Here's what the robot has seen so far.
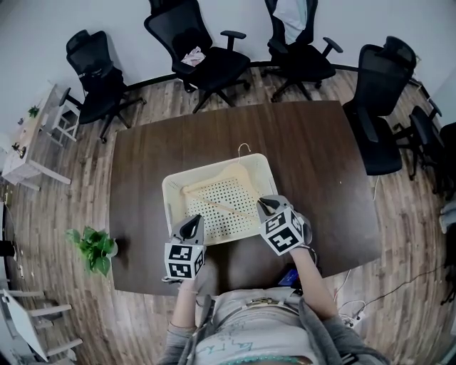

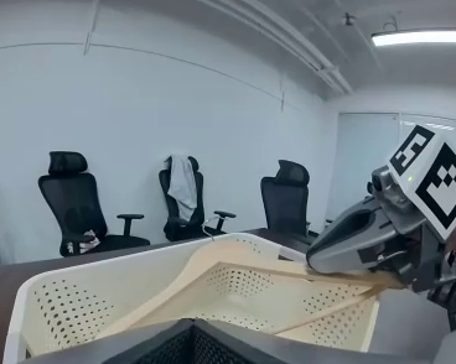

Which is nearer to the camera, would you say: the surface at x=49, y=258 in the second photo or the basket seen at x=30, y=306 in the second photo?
The basket seen at x=30, y=306 in the second photo
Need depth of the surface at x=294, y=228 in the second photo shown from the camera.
136 centimeters
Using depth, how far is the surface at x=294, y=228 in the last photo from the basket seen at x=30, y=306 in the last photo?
146 centimeters
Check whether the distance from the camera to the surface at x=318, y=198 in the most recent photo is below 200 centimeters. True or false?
False
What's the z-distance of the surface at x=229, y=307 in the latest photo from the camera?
32 centimeters
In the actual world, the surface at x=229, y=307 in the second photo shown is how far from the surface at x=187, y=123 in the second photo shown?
184 centimeters
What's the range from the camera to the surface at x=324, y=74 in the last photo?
278 centimeters
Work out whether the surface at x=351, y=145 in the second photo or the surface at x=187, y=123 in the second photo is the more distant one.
The surface at x=351, y=145 in the second photo
